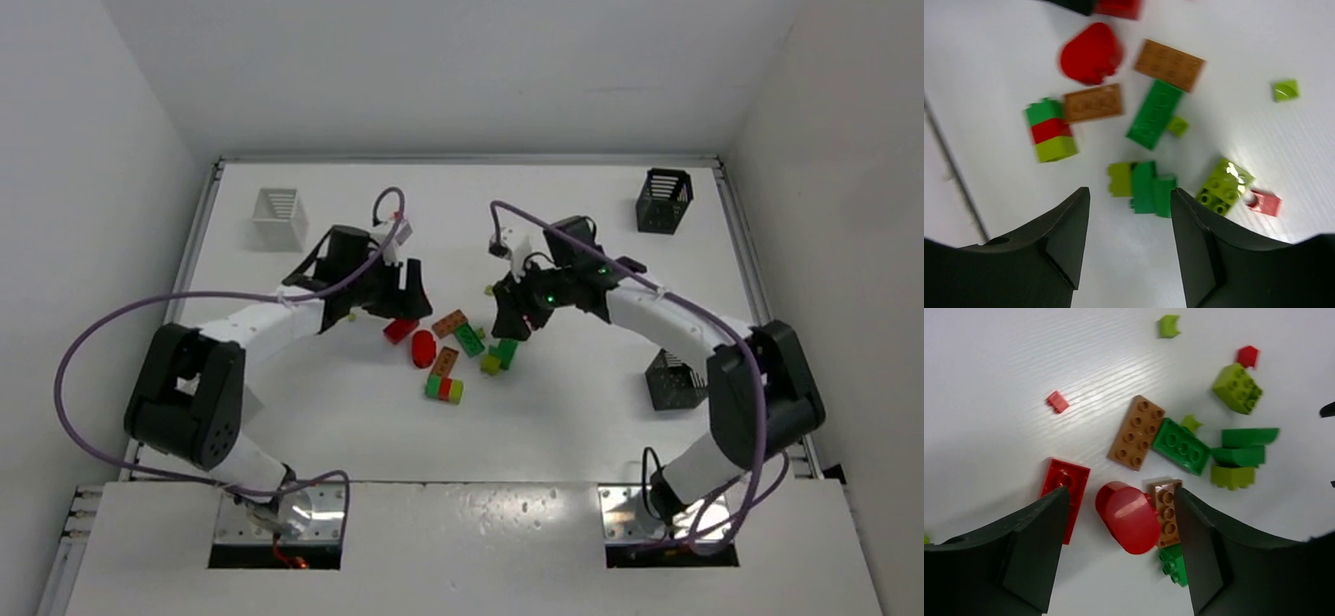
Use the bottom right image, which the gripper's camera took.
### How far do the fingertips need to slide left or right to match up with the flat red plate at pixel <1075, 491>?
Close to 3.8 cm to the left.

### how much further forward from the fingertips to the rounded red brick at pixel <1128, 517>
About 1.8 cm.

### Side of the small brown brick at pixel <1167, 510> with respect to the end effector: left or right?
Right.

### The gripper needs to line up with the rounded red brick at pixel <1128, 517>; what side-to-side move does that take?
Roughly 0.4 cm to the right.

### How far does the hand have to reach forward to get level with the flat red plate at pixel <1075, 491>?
3.2 cm or so.

